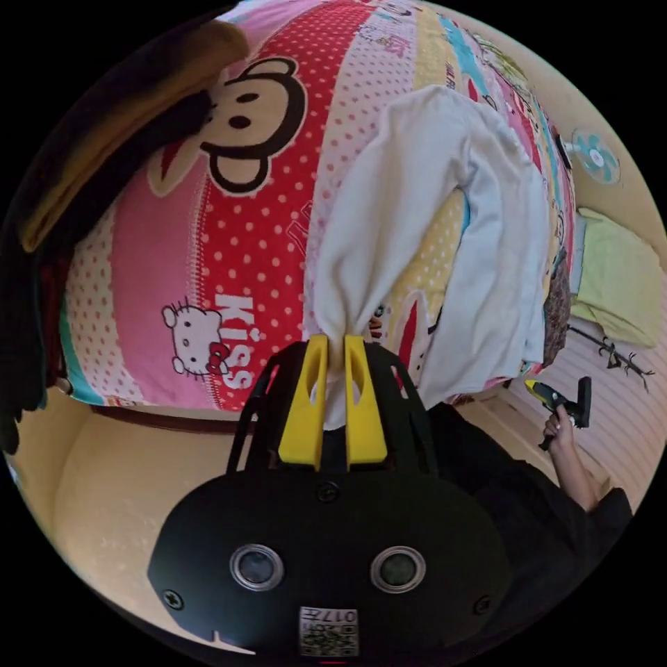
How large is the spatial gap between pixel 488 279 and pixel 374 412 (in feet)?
1.093

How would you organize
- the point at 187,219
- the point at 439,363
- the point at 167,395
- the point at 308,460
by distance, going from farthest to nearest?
the point at 439,363 > the point at 167,395 > the point at 187,219 > the point at 308,460

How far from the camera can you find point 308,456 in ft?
0.200

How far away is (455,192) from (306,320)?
271 millimetres

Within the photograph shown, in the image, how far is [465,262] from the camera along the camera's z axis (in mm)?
240

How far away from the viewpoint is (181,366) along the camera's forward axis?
0.586 feet

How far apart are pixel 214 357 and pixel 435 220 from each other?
31.0 cm

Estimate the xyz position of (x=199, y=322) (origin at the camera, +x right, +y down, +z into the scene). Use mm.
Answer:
(-135, -18, 168)

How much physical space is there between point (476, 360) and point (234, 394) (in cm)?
43.6

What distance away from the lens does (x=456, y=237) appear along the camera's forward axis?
0.747 feet

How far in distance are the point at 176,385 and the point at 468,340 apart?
1.470 ft

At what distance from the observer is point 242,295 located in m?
0.173

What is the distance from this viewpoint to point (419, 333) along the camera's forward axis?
26.5cm

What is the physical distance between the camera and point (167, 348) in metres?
0.165

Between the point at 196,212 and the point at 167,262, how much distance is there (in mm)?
55

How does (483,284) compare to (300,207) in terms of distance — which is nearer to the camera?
(300,207)

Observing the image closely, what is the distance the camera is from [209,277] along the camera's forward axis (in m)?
0.157

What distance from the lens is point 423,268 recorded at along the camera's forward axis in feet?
0.752

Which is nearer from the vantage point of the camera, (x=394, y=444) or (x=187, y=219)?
(x=394, y=444)

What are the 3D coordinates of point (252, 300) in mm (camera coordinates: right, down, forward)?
(-80, -38, 178)

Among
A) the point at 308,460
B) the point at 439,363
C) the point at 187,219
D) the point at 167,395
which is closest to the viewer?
the point at 308,460

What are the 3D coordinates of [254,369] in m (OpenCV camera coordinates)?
(-0.090, 0.033, 0.207)
